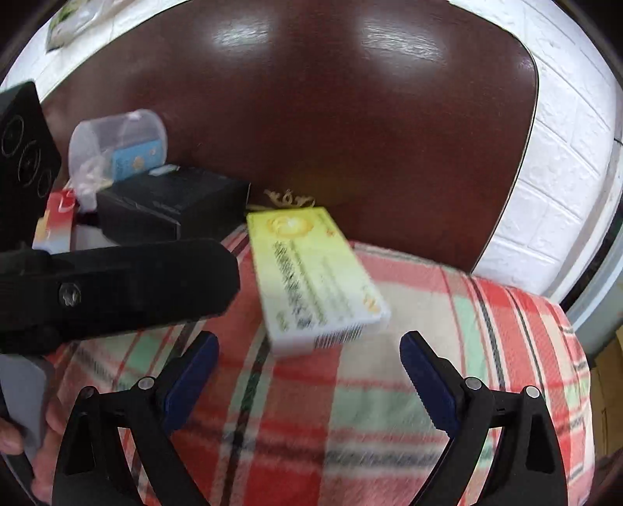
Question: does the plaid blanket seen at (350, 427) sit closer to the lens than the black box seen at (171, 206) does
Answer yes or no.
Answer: Yes.

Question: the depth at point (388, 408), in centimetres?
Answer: Approximately 11.0 cm.

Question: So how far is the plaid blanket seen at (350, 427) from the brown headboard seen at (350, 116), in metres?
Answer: Approximately 0.204 m.

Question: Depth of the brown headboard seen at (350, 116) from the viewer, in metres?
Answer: Approximately 0.155 m.

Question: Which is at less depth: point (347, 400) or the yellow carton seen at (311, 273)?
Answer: Point (347, 400).

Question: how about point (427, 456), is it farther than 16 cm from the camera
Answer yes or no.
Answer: No.

